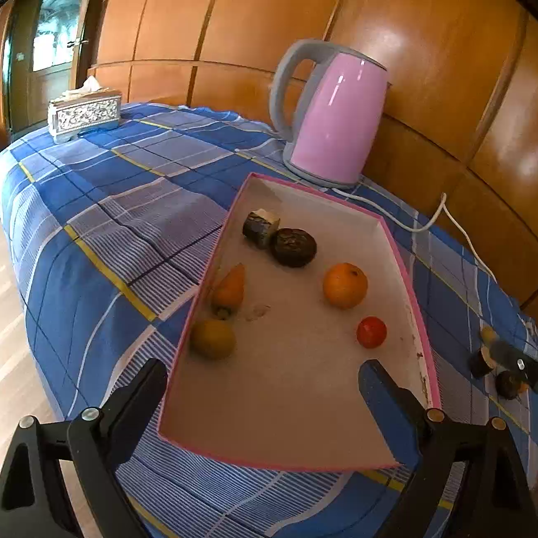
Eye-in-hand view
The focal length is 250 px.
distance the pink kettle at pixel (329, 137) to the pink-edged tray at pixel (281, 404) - 36.6 cm
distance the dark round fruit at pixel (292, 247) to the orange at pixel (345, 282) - 5.8 cm
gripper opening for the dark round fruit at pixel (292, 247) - 4.5 cm
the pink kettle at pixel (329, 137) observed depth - 33.0 cm
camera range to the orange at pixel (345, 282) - 19.6 cm
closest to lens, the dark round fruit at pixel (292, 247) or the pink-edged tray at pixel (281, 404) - The pink-edged tray
